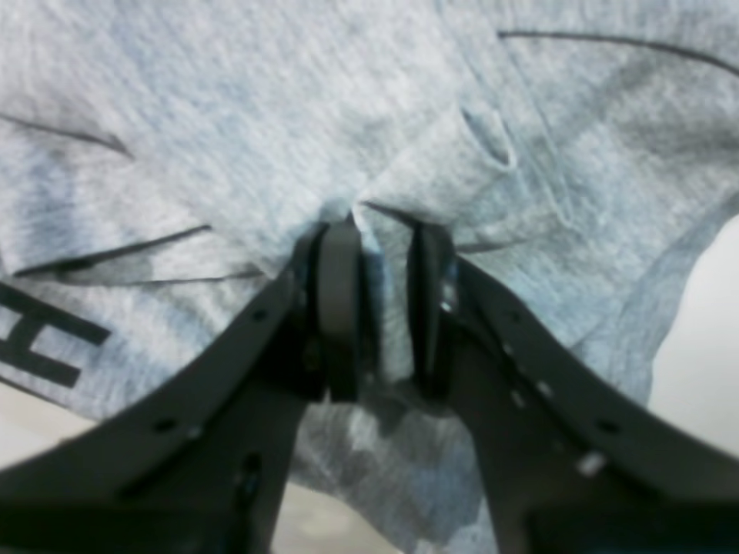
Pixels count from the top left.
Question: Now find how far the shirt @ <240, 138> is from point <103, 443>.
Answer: around 8.4cm

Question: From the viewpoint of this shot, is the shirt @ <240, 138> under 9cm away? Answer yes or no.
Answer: no

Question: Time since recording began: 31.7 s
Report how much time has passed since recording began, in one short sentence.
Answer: 31.7 s have passed since recording began.

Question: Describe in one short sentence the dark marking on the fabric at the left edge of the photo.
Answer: It is a dark printed marking that looks like a block letter H.

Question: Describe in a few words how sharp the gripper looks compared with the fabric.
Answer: Gripper blurry, fabric mostly sharper

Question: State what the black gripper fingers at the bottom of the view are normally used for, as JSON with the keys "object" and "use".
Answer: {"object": "gripper fingers", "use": "grasping and holding objects"}

